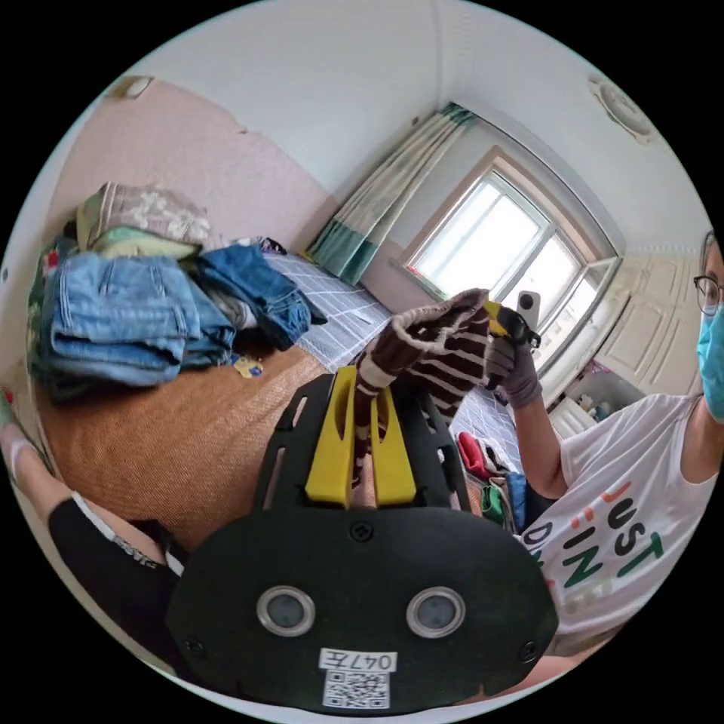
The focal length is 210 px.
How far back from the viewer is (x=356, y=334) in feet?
4.302

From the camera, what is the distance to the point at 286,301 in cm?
67.4

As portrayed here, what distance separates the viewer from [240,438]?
39.7 centimetres

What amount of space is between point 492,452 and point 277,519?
1.280 meters

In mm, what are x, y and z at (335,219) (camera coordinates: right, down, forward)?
(-328, -1706, 2096)

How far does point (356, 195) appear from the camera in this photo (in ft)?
6.556

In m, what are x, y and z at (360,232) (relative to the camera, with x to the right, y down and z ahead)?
(-0.037, -1.452, 2.036)

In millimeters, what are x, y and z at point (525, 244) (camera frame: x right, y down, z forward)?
(2333, -1761, 2222)

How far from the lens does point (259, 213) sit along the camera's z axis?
129.4cm

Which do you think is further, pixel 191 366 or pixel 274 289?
pixel 274 289

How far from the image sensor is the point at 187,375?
397 millimetres

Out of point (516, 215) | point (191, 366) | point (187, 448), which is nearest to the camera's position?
point (187, 448)

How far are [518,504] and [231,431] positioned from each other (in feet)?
3.566

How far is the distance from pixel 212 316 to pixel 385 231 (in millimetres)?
2239

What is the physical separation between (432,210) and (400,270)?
91.1cm

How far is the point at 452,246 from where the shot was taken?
2.422 m

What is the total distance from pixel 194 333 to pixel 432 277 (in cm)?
282.4

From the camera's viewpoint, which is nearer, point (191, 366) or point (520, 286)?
point (191, 366)

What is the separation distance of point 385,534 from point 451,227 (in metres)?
3.177

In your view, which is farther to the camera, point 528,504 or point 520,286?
point 520,286

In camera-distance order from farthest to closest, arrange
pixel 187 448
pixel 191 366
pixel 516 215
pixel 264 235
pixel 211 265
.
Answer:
pixel 516 215 → pixel 264 235 → pixel 211 265 → pixel 191 366 → pixel 187 448

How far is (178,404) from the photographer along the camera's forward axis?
0.337 metres

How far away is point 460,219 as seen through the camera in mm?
2267
